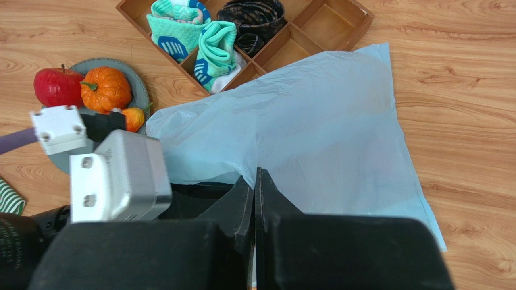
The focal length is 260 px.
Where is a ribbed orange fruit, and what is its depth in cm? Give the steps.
Location: (106, 89)
Opposite edges: (81, 96), (129, 83)
Size in pixels = √((129 - 81)² + (96 - 83)²) = 50 px
True size ≈ 7.9 cm
Distance from the camera = focal length · true size / size in pixels = 260 · 7.9 / 50 = 41.1 cm
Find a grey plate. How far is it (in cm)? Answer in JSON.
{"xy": [140, 91], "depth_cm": 45.3}
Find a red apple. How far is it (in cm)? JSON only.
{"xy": [58, 86], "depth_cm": 41.9}
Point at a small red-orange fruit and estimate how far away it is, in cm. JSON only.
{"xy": [133, 119], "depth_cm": 42.0}
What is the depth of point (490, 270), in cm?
35.7
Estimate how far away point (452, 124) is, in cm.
38.9
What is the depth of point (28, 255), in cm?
14.9
